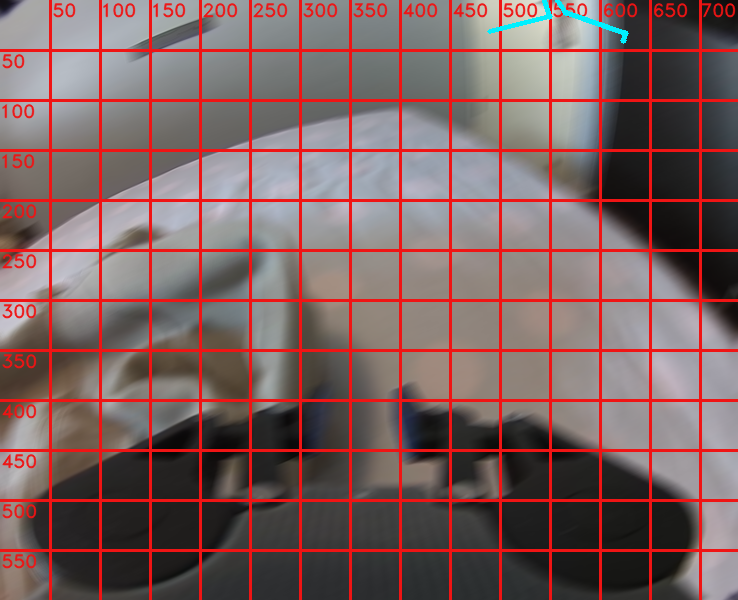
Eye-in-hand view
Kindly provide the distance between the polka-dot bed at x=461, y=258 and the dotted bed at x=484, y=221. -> I get 0.101 m.
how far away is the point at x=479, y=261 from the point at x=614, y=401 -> About 0.234 m, straight-line.
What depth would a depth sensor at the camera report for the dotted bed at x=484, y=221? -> Depth: 0.478 m.
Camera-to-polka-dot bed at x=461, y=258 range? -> The camera is 0.424 m from the polka-dot bed at x=461, y=258.
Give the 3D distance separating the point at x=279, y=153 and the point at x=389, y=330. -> I get 0.643 m.
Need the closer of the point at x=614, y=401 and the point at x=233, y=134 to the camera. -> The point at x=614, y=401.
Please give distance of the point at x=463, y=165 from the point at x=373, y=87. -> It's about 1.355 m.
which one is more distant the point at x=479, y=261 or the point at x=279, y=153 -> The more distant is the point at x=279, y=153.
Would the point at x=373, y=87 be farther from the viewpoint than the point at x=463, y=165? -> yep
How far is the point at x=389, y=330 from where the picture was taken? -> Maybe 0.353 m.
